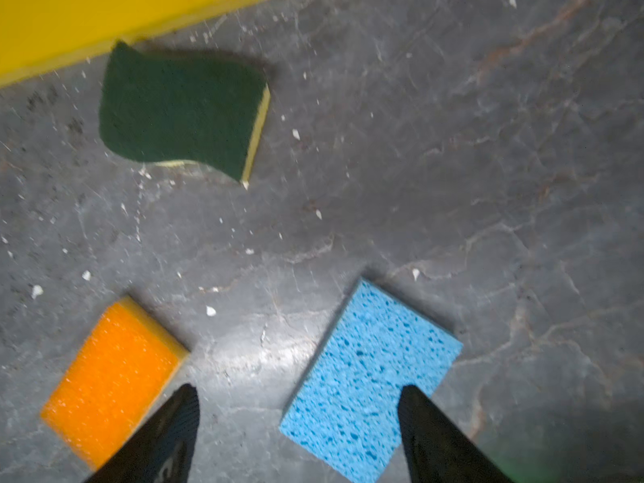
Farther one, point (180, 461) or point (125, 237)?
point (125, 237)
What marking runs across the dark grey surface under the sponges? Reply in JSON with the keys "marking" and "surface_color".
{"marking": "marble-like veins", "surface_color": "dark grey"}
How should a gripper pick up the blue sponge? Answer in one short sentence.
Grip it gently by two opposite sides, since it is soft and will squash.
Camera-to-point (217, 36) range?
194 millimeters
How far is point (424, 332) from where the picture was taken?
186 millimeters
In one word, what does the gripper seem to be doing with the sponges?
Grasping
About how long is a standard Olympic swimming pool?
50 metres
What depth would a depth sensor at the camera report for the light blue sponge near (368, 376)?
190 millimeters
